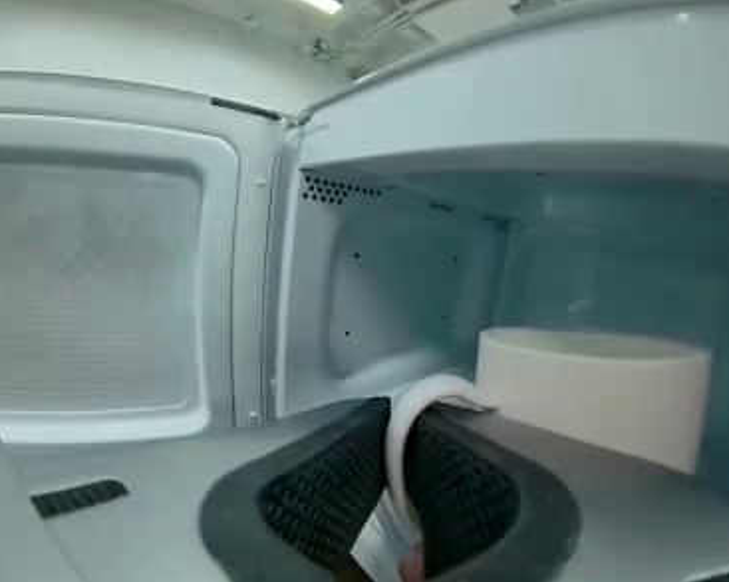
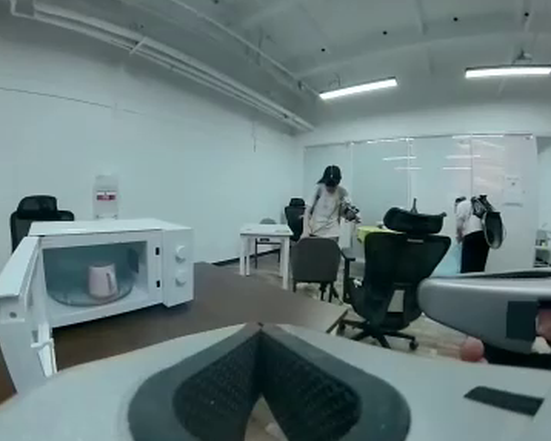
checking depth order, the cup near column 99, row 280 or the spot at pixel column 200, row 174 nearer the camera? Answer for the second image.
the cup near column 99, row 280
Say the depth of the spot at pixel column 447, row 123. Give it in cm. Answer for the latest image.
348.5 cm
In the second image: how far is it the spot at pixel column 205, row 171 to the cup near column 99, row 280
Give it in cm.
290.6 cm
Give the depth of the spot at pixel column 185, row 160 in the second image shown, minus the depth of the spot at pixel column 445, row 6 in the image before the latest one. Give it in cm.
119.8 cm
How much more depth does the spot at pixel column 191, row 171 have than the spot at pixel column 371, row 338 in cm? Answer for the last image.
133.0 cm
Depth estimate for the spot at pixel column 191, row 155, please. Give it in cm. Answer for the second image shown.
303.6 cm
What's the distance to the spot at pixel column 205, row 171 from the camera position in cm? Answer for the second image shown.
325.2 cm
